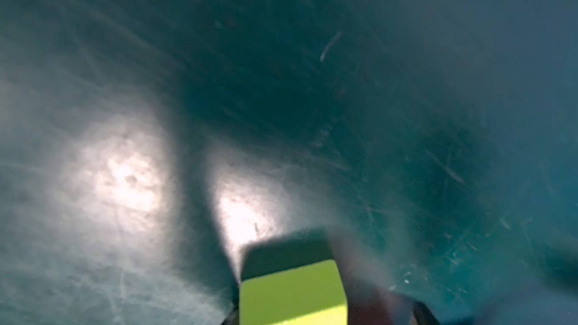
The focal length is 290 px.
**Left or right of the gripper: the lime green block?**
Left.

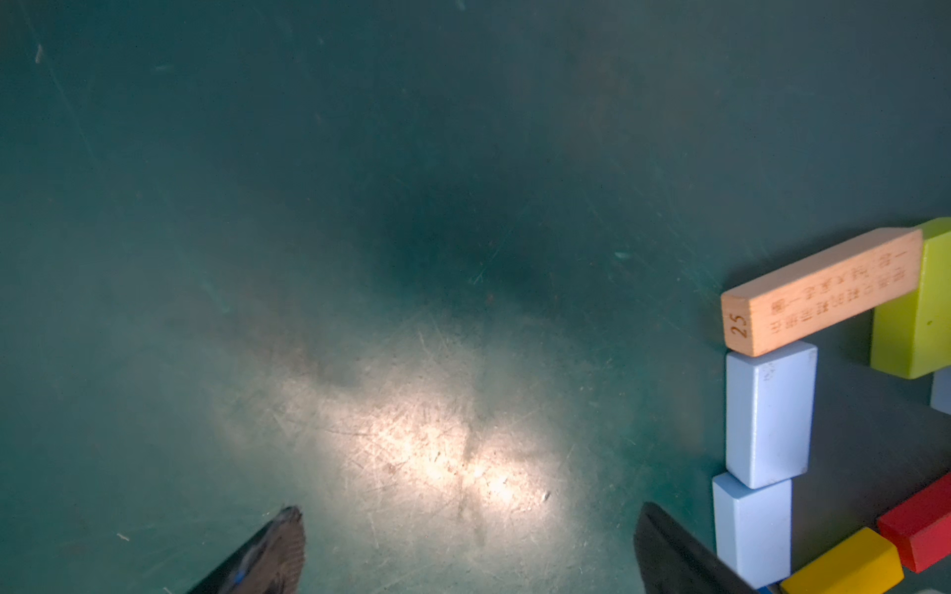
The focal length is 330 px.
**Left or right of the gripper: the light blue block at (x=770, y=382)?**
Right.

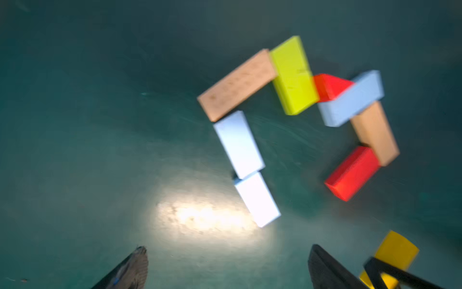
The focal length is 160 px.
**Left or right of the gripper: the tan block at (x=255, y=72)?**
Right.

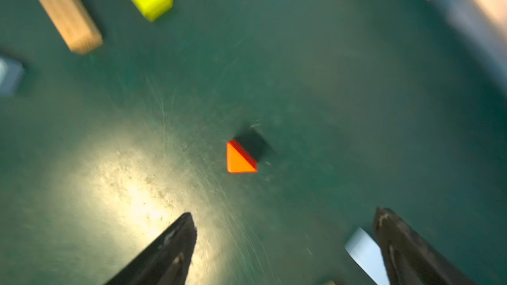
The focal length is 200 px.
**Left or right of the gripper: the tan block at (x=60, y=1)?**
Left.

